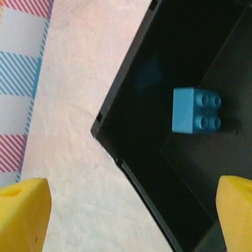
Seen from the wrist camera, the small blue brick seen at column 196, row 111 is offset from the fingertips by 1.8 in right.
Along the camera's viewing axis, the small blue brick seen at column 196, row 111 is 7.6 in out.
